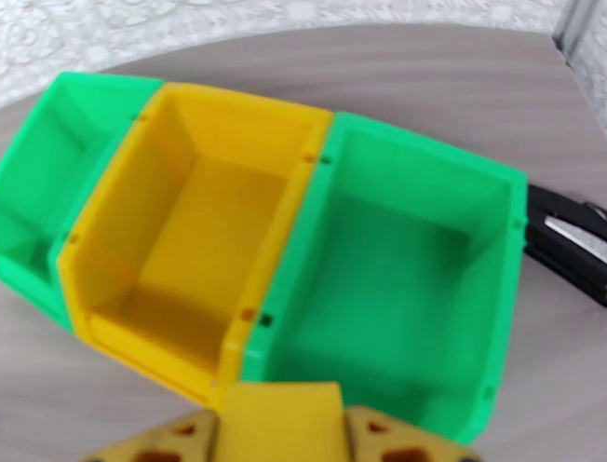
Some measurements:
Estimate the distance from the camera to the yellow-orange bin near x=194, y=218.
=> approximately 28.2 cm
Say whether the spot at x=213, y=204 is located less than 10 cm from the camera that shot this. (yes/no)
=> no
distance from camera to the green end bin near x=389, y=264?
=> approximately 25.8 cm
